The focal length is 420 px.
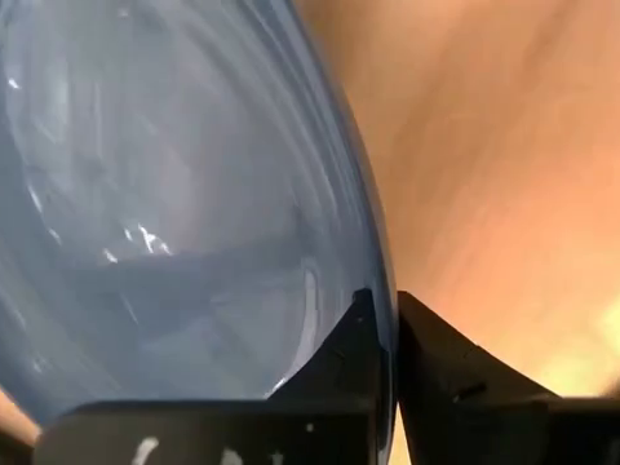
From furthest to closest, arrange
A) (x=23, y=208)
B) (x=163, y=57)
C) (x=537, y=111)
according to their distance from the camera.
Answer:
(x=23, y=208), (x=163, y=57), (x=537, y=111)

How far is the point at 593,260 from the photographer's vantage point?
13.0 centimetres

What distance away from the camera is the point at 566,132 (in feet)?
0.383

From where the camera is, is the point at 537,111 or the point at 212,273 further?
the point at 212,273

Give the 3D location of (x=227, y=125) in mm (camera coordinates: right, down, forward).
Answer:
(-26, -34, 139)

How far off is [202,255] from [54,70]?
8.2 cm

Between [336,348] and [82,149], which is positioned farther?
[82,149]

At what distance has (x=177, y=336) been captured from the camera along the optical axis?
176 mm

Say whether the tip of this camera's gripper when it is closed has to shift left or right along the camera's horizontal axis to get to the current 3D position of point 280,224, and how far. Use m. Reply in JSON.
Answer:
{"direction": "left", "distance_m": 0.030}

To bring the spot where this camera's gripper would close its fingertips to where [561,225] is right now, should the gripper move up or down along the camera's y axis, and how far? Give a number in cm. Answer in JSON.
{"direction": "up", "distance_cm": 2.3}

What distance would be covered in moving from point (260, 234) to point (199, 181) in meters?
0.028

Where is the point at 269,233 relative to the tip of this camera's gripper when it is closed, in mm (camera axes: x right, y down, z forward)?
(-34, -20, 39)

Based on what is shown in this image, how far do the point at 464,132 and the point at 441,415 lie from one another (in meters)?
0.093

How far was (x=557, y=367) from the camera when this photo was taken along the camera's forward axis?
15.2 cm

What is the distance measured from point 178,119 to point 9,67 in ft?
0.232

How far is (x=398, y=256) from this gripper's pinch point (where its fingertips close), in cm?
4.8

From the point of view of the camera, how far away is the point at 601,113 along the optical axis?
11.1 cm

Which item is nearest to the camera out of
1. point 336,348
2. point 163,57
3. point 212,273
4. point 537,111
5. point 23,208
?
point 336,348

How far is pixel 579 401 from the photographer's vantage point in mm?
33

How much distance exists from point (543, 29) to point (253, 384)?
15.3cm

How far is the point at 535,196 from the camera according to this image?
0.128 metres

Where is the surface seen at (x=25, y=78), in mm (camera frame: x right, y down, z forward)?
(-103, -56, 161)

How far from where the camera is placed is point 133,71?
143 mm

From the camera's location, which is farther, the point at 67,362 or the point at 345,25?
the point at 67,362

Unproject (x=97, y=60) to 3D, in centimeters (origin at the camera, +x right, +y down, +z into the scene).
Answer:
(-7.1, -5.8, 14.7)

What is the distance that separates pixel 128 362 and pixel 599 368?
193 mm

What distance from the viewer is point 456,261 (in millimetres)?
146
